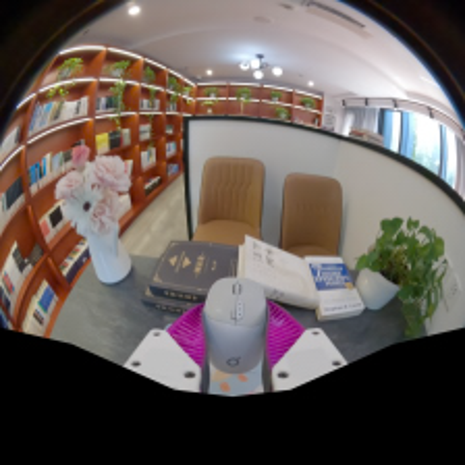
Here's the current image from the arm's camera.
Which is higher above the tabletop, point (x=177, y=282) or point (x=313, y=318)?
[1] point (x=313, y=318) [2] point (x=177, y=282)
2
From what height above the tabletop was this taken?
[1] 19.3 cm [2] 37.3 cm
2
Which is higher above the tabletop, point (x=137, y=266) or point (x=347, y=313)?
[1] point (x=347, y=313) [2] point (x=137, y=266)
1
